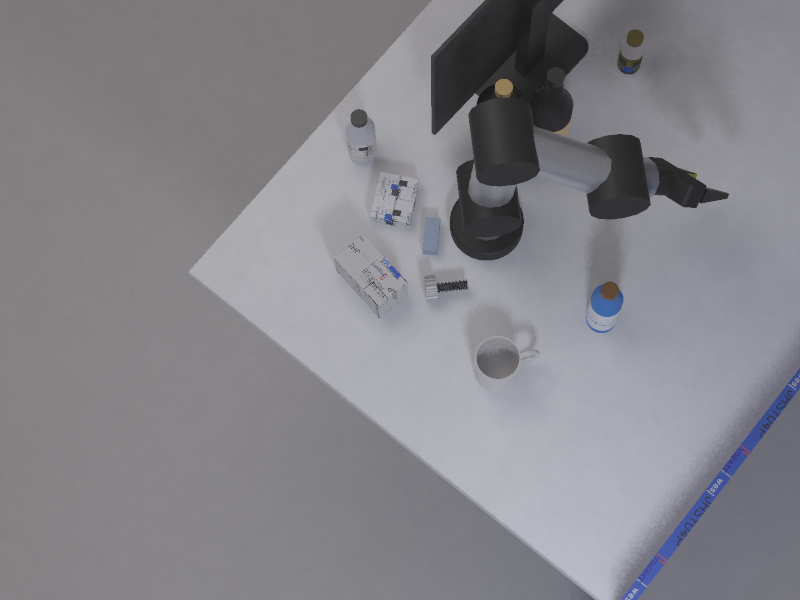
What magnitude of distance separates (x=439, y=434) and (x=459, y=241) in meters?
0.350

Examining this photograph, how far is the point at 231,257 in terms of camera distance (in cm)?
299.4

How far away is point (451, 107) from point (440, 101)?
0.262ft

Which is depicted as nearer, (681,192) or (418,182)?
(681,192)

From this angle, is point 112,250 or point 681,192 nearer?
point 681,192

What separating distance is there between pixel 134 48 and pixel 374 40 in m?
0.596

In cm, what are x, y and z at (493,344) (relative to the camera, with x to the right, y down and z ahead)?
(16.4, 7.8, 289.5)

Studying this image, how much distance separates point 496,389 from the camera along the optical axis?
2.890m

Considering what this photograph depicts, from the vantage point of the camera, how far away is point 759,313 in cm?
294.0

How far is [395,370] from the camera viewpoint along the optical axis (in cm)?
292.2

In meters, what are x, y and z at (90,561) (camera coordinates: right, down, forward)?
(-0.695, 0.587, 3.702)

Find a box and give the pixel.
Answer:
(394, 200)

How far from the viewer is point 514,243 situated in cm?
295.7

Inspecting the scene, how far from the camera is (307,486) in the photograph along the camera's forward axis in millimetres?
3744

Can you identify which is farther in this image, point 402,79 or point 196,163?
point 196,163

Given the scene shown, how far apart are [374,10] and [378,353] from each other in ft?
4.698

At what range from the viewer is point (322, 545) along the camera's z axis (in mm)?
3702

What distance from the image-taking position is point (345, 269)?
2.903 meters
